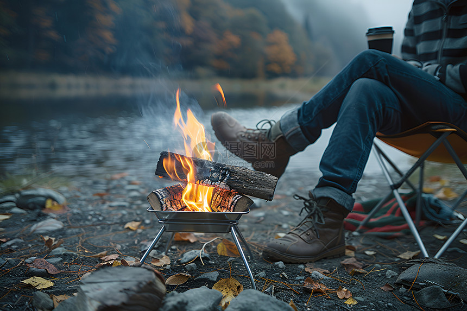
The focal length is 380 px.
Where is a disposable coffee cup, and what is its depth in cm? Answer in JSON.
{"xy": [380, 38], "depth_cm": 136.8}
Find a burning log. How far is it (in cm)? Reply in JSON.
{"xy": [220, 176], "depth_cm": 109.9}
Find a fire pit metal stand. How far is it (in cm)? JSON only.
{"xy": [201, 227], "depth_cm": 101.2}
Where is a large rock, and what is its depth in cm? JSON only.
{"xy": [38, 198], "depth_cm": 172.0}
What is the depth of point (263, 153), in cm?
145.8
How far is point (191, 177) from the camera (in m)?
1.113
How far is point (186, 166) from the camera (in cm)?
111.1
